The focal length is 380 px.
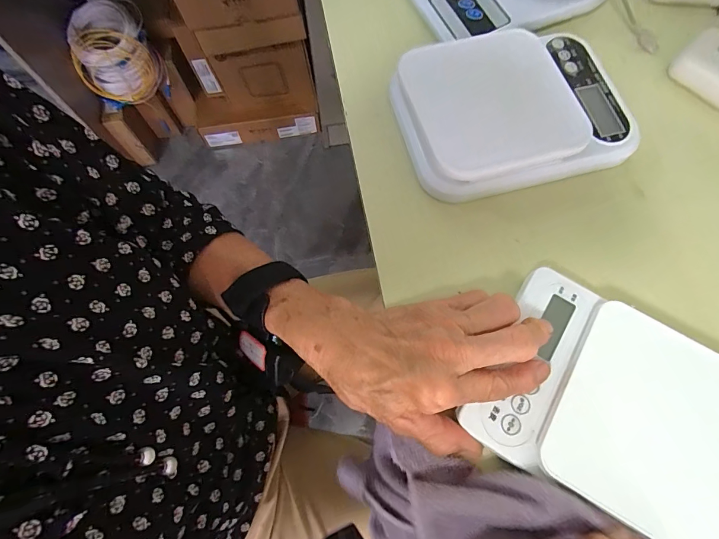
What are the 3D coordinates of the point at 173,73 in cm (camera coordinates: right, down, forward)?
(-56.0, -59.0, 117.7)

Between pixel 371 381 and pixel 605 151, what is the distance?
275mm

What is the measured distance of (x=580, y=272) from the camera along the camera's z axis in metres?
0.308

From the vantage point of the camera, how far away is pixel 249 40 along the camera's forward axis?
0.956 metres

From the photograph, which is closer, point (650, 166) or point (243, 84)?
point (650, 166)

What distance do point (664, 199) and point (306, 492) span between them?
1.626ft

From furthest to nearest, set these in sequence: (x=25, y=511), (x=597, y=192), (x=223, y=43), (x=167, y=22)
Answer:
(x=167, y=22) > (x=223, y=43) > (x=597, y=192) > (x=25, y=511)

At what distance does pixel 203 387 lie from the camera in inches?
10.70

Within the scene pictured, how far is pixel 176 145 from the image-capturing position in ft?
4.238

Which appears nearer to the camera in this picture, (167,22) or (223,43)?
(223,43)

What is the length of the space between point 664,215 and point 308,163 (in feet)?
3.479

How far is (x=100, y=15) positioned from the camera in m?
0.988

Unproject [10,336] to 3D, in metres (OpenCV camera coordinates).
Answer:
(-0.151, 0.029, 0.170)

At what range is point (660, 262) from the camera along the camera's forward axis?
0.998ft

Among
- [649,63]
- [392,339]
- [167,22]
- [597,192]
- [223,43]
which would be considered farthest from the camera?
[167,22]

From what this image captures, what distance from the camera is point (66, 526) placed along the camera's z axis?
180mm

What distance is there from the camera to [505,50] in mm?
331

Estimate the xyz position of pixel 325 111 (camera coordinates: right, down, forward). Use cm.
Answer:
(-10.2, -48.8, 118.8)

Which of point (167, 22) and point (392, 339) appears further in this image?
point (167, 22)

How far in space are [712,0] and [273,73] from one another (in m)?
0.949

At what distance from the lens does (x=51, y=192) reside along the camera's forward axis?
22.3 cm

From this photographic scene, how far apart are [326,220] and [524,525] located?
1.021m

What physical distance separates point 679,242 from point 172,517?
1.398 ft
